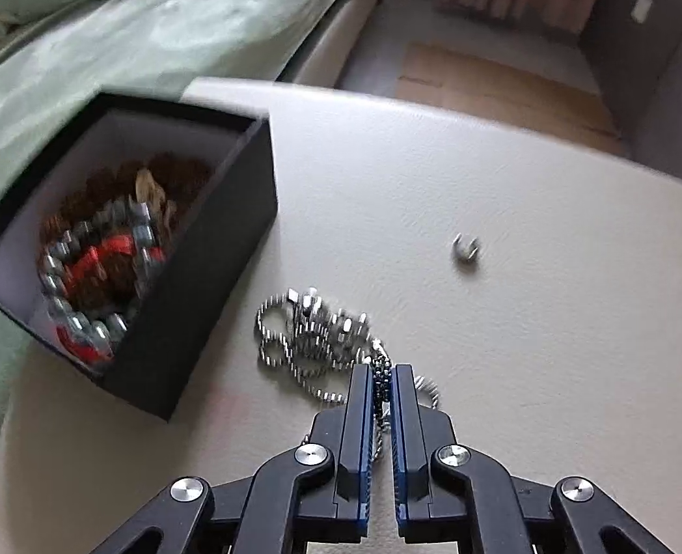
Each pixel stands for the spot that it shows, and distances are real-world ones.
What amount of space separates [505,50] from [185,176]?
4.429ft

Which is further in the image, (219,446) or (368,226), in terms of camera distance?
(368,226)

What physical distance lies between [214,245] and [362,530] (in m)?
0.107

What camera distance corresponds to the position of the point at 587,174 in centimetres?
21.6

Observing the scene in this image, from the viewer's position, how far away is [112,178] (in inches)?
6.89

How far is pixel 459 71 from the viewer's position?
3.375ft

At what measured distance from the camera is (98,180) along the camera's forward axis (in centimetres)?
17.2

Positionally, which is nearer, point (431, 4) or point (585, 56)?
point (585, 56)

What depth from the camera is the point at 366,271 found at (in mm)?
180

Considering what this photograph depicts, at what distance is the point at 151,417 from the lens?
0.468ft

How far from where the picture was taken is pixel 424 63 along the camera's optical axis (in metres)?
1.043

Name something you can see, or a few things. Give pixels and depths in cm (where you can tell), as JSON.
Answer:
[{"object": "black open box", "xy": [220, 289], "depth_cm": 15.9}, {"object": "white table", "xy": [571, 341], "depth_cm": 16.1}, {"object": "small silver ring", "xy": [465, 250]}, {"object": "green quilt", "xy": [51, 15]}, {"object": "silver chain necklace", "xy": [311, 341]}]

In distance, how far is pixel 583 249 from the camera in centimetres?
18.7

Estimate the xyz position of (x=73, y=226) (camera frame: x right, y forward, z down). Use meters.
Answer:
(-0.127, 0.158, -0.023)

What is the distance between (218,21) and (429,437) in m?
0.407

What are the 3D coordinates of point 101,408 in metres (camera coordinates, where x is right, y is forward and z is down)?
(-0.103, 0.142, 0.055)

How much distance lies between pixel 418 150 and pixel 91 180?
0.591 feet

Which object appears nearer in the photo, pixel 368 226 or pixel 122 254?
pixel 122 254
